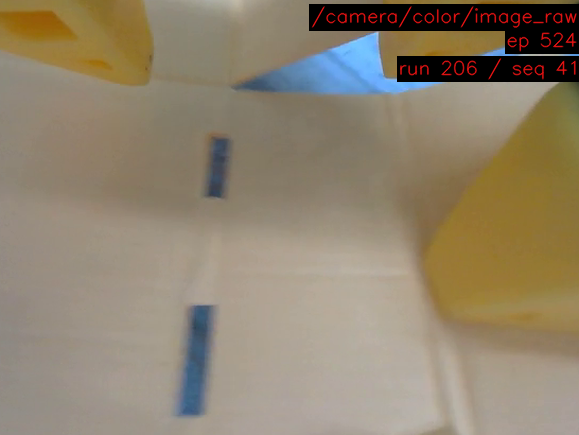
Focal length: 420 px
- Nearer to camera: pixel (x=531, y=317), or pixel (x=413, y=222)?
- Pixel (x=531, y=317)
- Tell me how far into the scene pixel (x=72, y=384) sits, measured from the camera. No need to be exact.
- 8 centimeters
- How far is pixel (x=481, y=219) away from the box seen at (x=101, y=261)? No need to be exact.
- 8 centimeters
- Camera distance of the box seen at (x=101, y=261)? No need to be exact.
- 9 centimeters
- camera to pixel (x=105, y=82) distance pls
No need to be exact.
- 11 centimeters
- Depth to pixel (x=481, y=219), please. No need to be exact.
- 7 centimeters
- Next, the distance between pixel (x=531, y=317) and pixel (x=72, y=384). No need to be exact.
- 8 centimeters
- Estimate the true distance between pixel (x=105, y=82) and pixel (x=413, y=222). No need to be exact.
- 9 centimeters
